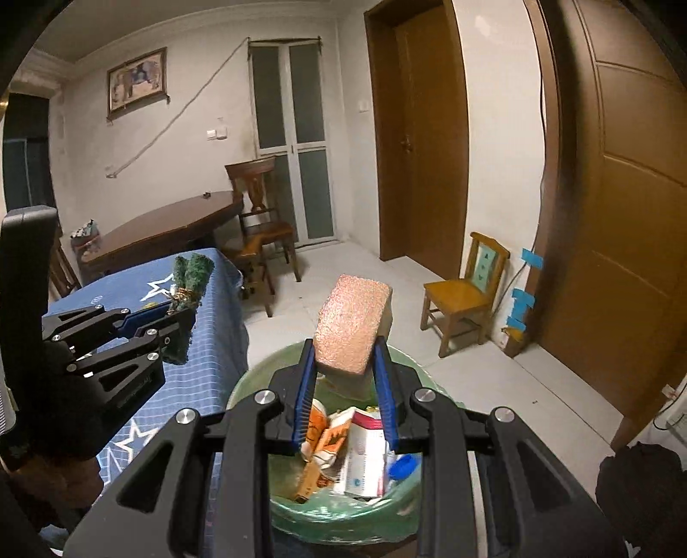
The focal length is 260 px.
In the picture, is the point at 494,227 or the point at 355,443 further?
the point at 494,227

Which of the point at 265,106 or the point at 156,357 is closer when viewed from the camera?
the point at 156,357

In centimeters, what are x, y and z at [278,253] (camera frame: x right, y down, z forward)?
(-60.0, -27.9, 227.5)

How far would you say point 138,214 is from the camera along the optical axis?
1647 mm

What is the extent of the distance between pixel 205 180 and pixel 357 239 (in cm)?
147.7

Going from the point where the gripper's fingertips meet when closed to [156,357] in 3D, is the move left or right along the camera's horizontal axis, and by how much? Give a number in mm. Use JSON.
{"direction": "left", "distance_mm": 96}

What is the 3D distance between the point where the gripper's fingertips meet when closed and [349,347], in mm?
30

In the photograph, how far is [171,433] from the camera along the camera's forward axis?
0.050 m

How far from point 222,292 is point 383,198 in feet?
5.253

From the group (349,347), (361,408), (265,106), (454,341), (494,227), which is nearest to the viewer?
(349,347)

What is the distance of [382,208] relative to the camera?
1903mm

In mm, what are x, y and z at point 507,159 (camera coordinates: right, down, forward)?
(656, -509, 837)

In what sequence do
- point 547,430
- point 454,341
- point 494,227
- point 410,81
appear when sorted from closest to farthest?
point 547,430, point 494,227, point 454,341, point 410,81

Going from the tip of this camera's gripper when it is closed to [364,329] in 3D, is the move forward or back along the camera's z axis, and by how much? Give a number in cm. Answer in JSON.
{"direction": "back", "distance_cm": 2.4}

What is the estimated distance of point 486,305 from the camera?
1064 millimetres

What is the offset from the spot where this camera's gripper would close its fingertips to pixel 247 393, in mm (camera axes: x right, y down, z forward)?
(-116, 89, 142)

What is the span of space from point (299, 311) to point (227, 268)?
910 millimetres

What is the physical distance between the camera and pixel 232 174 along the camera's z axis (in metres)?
1.769

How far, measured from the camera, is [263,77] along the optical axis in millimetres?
1618

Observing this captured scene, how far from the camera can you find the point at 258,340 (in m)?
1.355

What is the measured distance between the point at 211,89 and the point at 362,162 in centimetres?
143.8

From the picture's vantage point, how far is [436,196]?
1583mm

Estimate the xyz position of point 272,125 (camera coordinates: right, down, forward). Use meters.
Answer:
(-0.627, -1.340, 1.875)

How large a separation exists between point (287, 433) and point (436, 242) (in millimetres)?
1823

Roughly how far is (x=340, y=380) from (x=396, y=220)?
1.990m

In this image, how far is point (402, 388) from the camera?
0.256 feet
